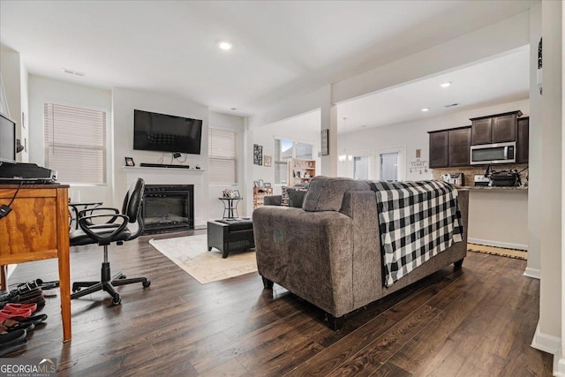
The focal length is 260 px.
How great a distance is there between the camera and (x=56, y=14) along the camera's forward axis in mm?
2738

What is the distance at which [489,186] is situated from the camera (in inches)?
169

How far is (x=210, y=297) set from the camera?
2.19 meters

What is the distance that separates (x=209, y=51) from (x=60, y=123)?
3193 mm

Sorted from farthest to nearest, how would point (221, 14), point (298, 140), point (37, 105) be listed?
point (298, 140), point (37, 105), point (221, 14)

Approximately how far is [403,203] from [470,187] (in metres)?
3.10

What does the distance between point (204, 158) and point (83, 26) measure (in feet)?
10.9

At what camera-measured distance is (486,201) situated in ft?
14.3

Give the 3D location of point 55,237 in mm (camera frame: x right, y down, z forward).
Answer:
(-1311, 285, 1512)

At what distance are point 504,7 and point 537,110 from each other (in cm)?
108

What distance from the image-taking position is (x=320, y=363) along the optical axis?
4.51 feet

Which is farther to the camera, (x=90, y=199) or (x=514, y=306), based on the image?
(x=90, y=199)

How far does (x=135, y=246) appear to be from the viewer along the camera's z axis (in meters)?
3.93

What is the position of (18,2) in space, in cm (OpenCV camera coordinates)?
(-255, -181, 254)

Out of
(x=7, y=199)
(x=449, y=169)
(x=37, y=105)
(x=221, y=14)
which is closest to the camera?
(x=7, y=199)

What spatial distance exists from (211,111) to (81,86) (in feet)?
8.28

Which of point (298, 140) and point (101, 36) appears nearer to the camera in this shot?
point (101, 36)

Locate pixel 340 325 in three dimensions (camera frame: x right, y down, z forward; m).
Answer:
(0.38, 0.89, 1.70)

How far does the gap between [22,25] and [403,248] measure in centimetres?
454

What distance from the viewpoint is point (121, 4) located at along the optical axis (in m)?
2.59

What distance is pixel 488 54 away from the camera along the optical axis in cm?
293

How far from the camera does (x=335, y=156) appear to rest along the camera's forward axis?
4.68m

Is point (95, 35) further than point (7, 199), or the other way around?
point (95, 35)
